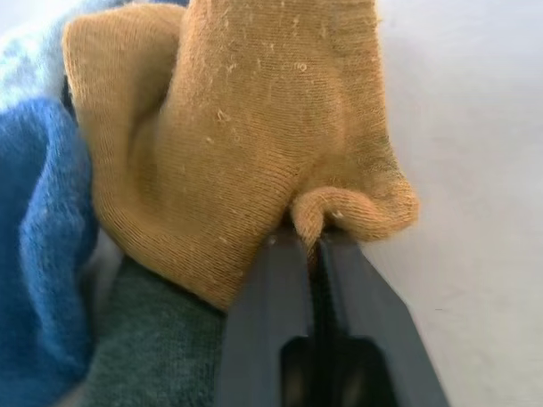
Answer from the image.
From this vantage point, how far off is point [61, 311] (centimeters)? Just the number. 7.8
What distance is there between point [270, 145] and point [152, 134] (centimeters)? Just the number. 3.8
How far does the camera sit from point [152, 134] (centimeters)? Just the number. 10.4
How far off is point [245, 146] from whoever took this picture (centimeters)? Just the number. 9.0
Depth estimate for point [310, 227], please. Answer in centimeters. Just the number. 8.4
Find the real distance, not the image one, between point [61, 311] and point [374, 178]. Answer in centimeters. Just the number. 8.5
Work out how far point [374, 178] is from the camera's viewpoint. Answer in centimeters. Just the number. 9.9
how about point [68, 285], is it farther than 4.6 cm from the camera
Return a boolean. true
